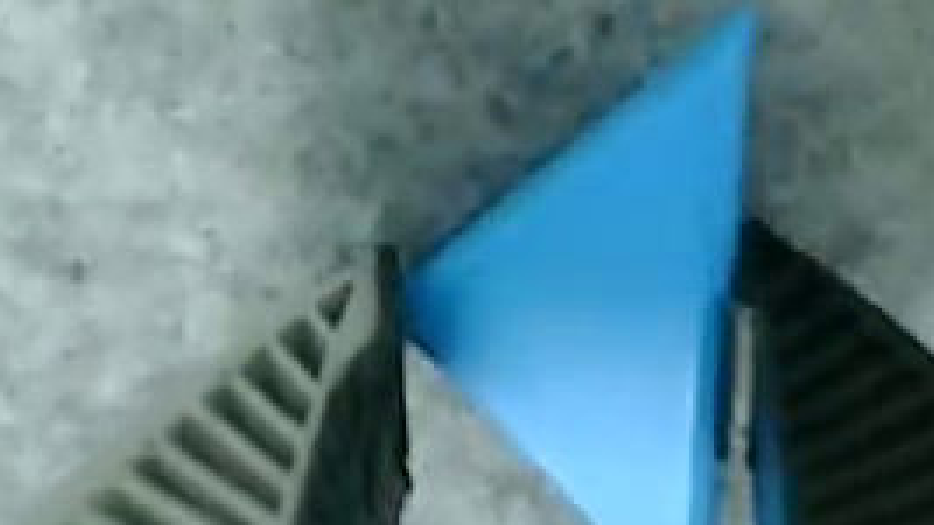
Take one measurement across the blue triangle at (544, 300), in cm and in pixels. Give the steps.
Actual size ≈ 2.3 cm
Edge pixels: (411, 290), (728, 315)
Apparent size = √((728 - 411)² + (315 - 290)²) = 318 px
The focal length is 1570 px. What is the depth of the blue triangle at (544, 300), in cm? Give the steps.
Distance from the camera = focal length × actual size / apparent size = 1570 × 2.3 / 318 = 11.4 cm
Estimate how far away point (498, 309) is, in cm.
11.4
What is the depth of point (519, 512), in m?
0.124
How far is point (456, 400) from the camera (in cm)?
12.0
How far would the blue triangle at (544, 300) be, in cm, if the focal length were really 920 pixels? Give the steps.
Distance from the camera = focal length × actual size / apparent size = 920 × 2.3 / 318 = 6.7 cm
